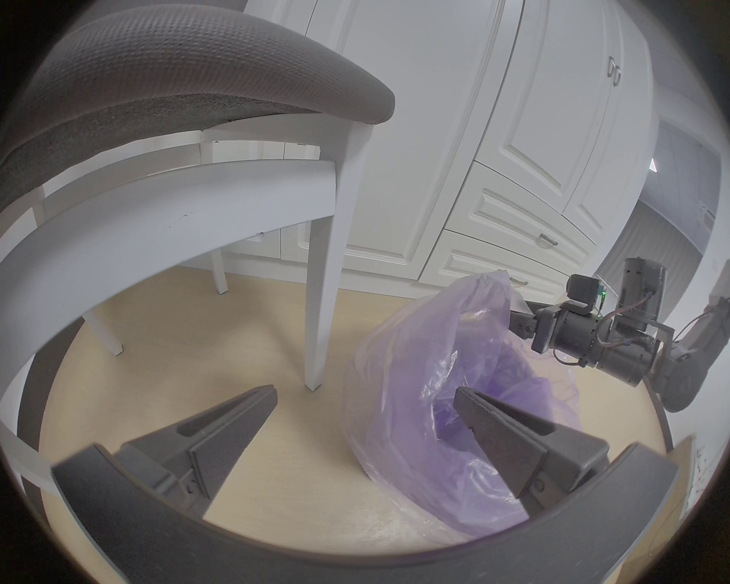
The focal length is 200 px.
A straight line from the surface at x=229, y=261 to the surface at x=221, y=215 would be 22 inches long.
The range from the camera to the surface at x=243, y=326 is 17 inches.
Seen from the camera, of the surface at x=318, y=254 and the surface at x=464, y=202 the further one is the surface at x=464, y=202.
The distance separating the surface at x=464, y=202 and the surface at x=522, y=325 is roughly 14 inches.
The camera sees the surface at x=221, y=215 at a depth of 3 inches.
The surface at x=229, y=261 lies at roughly 20 inches from the camera.
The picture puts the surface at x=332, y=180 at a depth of 5 inches.
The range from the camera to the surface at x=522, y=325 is 8 inches.
